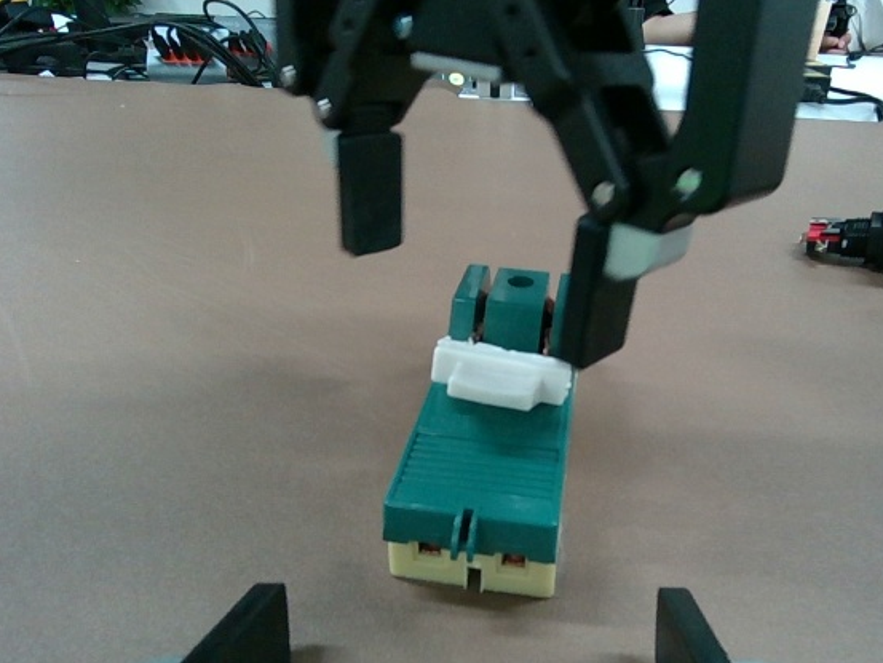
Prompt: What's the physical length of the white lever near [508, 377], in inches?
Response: Around 1.5 in

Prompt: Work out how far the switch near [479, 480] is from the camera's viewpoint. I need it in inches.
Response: Around 6.2 in

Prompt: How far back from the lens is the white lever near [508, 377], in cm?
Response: Around 16.4 cm

